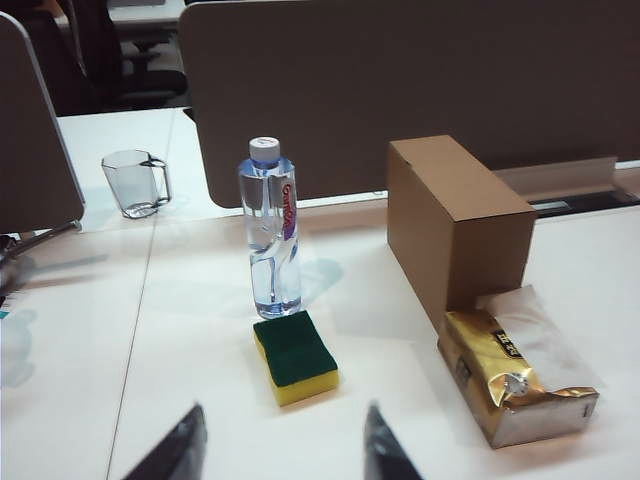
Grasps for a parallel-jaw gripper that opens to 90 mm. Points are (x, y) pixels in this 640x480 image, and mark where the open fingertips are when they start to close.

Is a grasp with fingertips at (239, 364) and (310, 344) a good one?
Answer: No

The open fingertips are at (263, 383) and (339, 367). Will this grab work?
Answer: Yes

